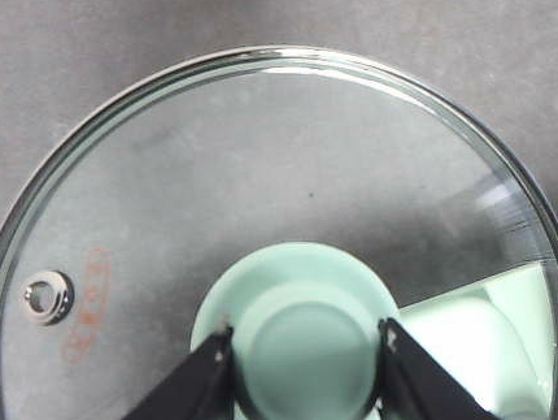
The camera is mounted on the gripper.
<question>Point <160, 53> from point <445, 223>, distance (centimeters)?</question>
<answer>22.2</answer>
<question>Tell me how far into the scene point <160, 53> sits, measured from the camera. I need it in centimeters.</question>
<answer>39.9</answer>
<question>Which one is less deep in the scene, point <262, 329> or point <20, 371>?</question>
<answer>point <262, 329></answer>
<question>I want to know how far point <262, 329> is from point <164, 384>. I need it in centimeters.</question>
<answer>2.1</answer>
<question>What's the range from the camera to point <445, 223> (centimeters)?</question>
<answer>38.8</answer>
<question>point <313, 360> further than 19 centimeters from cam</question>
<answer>no</answer>
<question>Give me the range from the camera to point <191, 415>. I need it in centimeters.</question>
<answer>8.8</answer>
